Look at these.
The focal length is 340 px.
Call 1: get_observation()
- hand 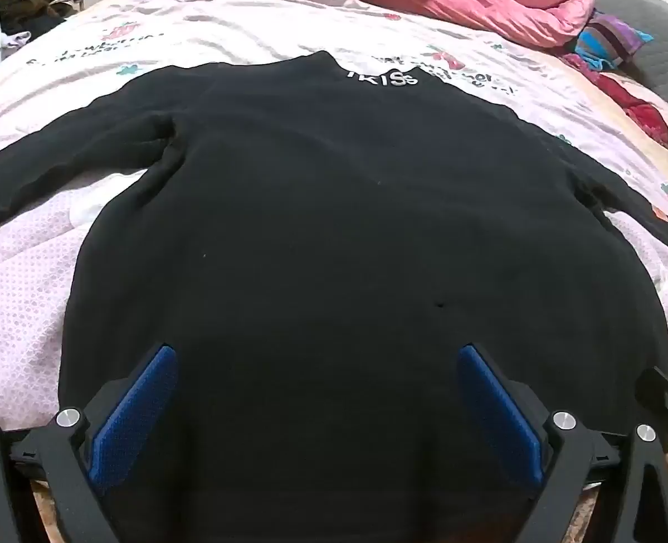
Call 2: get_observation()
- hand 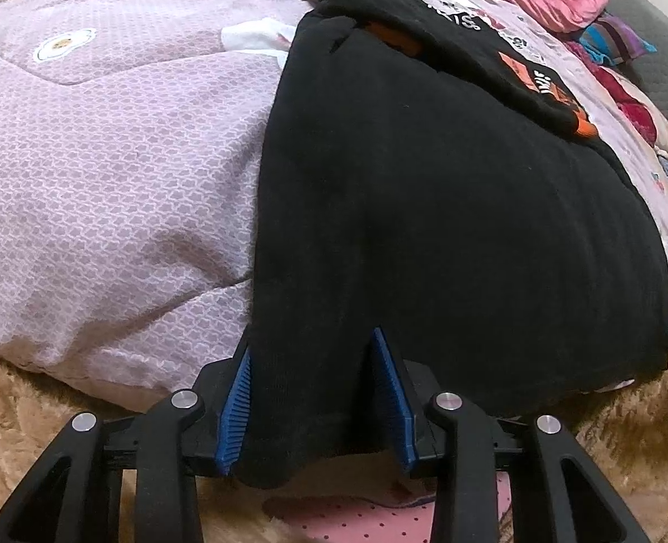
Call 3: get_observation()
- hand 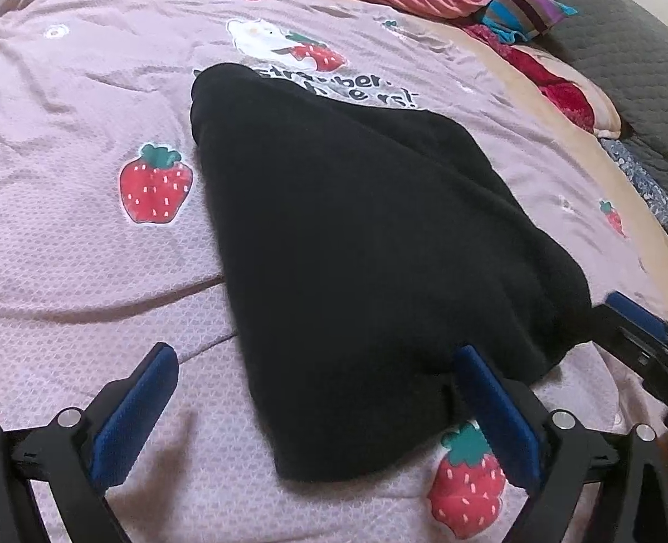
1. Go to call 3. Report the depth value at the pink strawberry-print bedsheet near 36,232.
The pink strawberry-print bedsheet near 36,232 sits 141 mm from the camera.
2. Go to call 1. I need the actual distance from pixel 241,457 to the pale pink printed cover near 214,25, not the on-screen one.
The Euclidean distance from pixel 241,457 to the pale pink printed cover near 214,25 measures 566 mm.
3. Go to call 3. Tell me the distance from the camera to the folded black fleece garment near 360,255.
The folded black fleece garment near 360,255 sits 130 mm from the camera.
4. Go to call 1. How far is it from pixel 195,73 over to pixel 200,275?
The 3D distance between pixel 195,73 and pixel 200,275 comes to 248 mm.
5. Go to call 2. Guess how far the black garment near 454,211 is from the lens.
Measured from the camera, the black garment near 454,211 is 139 mm away.
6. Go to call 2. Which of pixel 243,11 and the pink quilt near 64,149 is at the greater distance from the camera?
Between pixel 243,11 and the pink quilt near 64,149, the one lying at greater depth is pixel 243,11.
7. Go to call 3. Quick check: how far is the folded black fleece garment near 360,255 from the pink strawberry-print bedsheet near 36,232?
Taking depth into account, the folded black fleece garment near 360,255 and the pink strawberry-print bedsheet near 36,232 are 181 mm apart.
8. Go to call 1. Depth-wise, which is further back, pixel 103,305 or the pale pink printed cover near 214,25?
For pixel 103,305 versus the pale pink printed cover near 214,25, the deeper object is the pale pink printed cover near 214,25.
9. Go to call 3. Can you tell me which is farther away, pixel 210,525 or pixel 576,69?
Between pixel 210,525 and pixel 576,69, the greater distance from the camera belongs to pixel 576,69.
